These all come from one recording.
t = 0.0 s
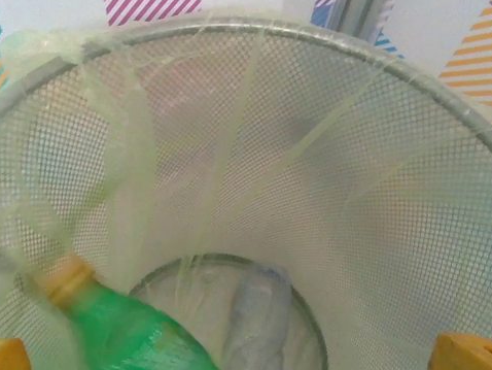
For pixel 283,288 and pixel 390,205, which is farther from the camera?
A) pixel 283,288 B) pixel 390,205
A) pixel 283,288
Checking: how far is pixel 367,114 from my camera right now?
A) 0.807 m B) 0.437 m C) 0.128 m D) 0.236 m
D) 0.236 m
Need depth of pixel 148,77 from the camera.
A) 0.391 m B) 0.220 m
B) 0.220 m
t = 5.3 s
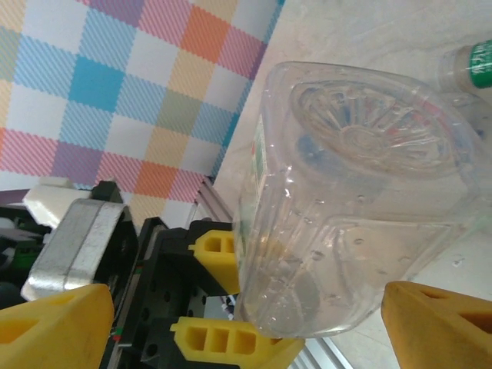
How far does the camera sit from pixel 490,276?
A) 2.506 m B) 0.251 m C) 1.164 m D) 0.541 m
B) 0.251 m
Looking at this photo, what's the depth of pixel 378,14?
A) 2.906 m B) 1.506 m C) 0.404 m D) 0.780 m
C) 0.404 m
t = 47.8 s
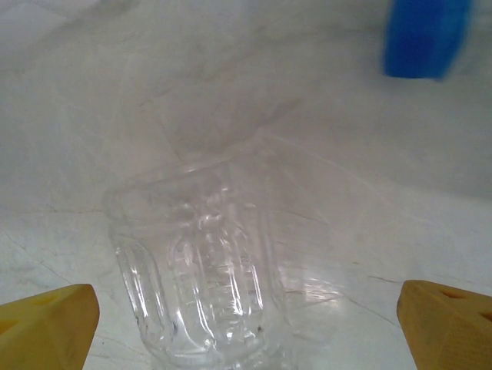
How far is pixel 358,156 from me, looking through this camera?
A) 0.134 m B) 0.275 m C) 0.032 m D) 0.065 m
A) 0.134 m
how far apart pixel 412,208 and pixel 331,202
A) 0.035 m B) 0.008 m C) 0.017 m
A) 0.035 m
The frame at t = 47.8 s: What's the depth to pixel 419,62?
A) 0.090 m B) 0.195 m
A) 0.090 m
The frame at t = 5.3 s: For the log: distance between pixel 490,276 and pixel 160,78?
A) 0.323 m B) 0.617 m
B) 0.617 m
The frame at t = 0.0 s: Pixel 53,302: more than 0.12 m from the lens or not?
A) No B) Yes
B) Yes
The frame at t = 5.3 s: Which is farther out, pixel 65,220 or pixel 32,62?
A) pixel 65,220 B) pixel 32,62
B) pixel 32,62
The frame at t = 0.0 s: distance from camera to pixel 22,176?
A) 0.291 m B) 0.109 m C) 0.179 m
C) 0.179 m
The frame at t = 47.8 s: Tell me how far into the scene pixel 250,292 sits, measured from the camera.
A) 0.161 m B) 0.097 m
A) 0.161 m
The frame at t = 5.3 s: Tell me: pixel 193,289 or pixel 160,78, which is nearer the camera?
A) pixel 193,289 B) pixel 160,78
A) pixel 193,289
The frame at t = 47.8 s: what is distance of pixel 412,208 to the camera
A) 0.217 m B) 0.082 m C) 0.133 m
C) 0.133 m
